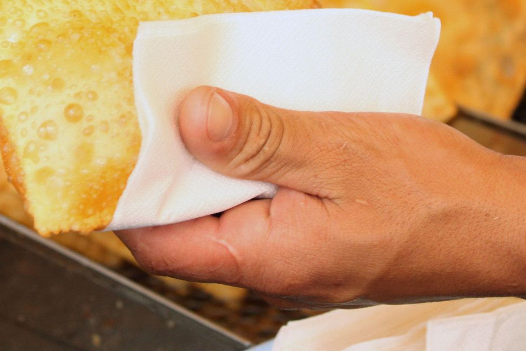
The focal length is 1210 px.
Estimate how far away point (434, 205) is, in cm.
39.0
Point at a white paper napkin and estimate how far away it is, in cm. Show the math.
Location: (267, 77)
Endpoints: (118, 203), (430, 14)
Size in pixels = √((430 − 118)² + (203 − 14)²) = 365 px
Actual size ≈ 11.5 cm
Distance = focal length × actual size ÷ size in pixels = 1210 × 11.5 ÷ 365 = 38.1 cm
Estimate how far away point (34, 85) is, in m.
0.36
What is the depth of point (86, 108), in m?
0.36
